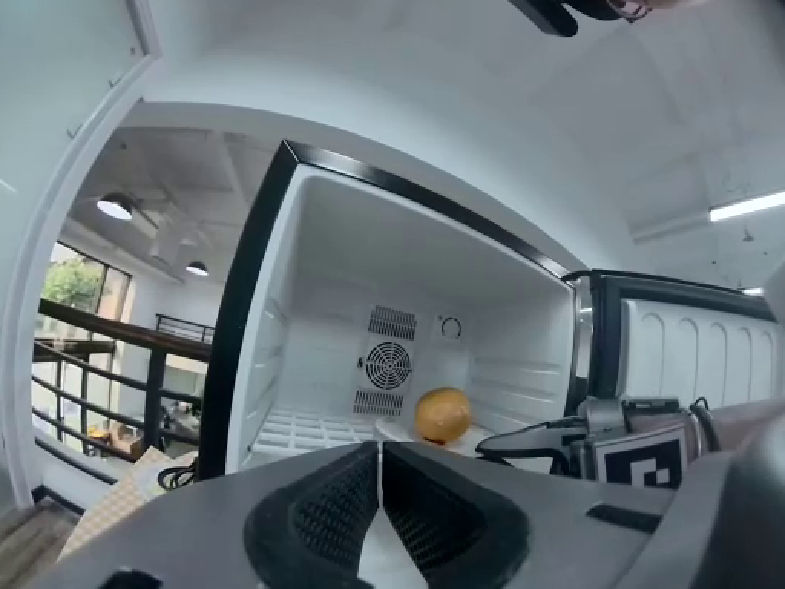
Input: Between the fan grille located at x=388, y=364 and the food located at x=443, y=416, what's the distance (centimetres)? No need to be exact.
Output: 16 cm
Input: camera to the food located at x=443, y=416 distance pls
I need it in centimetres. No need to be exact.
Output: 26 cm
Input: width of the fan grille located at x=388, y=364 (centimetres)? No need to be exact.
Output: 8 cm
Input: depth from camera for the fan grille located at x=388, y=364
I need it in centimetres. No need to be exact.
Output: 40 cm
